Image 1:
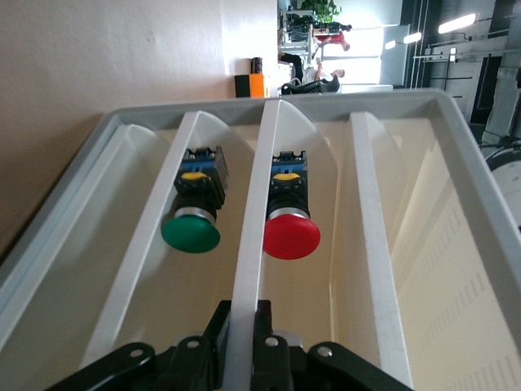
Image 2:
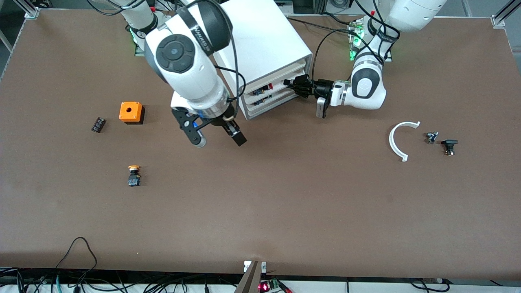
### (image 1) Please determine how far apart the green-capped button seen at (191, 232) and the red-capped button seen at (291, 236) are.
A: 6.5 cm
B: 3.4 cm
A: 6.5 cm

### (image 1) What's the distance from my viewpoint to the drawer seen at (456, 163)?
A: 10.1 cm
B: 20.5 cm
B: 20.5 cm

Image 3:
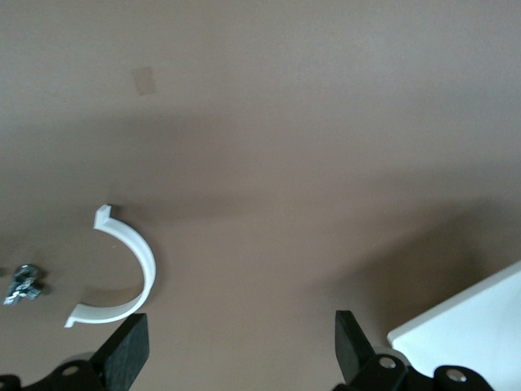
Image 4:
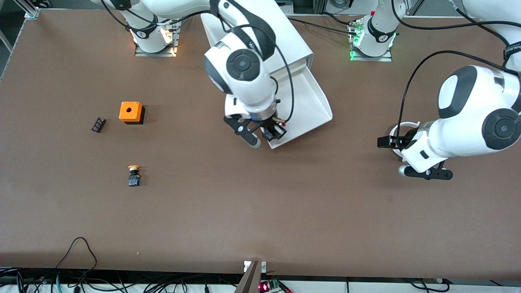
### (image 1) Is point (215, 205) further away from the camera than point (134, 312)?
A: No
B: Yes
B: Yes

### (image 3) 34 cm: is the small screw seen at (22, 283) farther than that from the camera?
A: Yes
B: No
A: Yes

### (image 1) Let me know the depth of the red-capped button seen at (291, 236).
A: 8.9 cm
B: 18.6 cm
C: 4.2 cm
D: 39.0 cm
B: 18.6 cm

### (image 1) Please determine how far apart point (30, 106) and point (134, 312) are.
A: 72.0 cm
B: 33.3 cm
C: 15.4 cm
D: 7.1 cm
C: 15.4 cm

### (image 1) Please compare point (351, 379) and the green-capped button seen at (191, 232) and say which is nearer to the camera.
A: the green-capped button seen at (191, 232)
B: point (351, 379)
B: point (351, 379)

